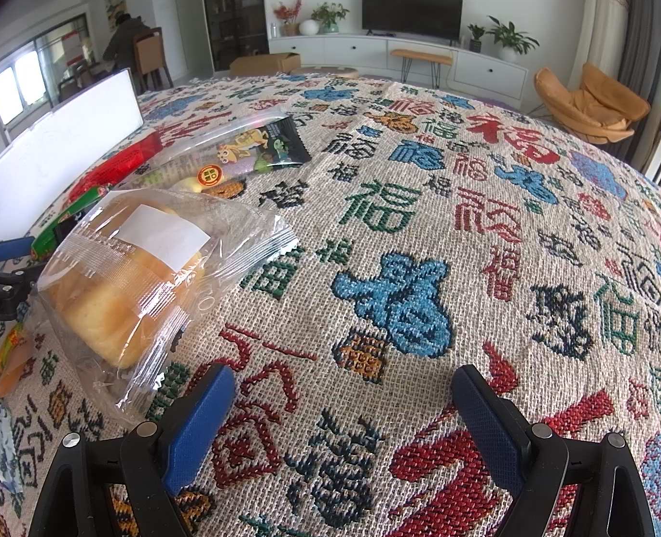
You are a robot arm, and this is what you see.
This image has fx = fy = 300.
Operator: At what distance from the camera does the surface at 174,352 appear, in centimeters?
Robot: About 12.2 centimeters.
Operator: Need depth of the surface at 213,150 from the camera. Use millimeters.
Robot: About 202 millimeters.
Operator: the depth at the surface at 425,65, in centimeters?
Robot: About 193.3 centimeters.
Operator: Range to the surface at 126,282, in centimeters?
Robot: About 9.3 centimeters.
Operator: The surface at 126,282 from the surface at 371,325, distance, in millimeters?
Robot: About 104 millimeters.
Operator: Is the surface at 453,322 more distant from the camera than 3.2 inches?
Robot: Yes.
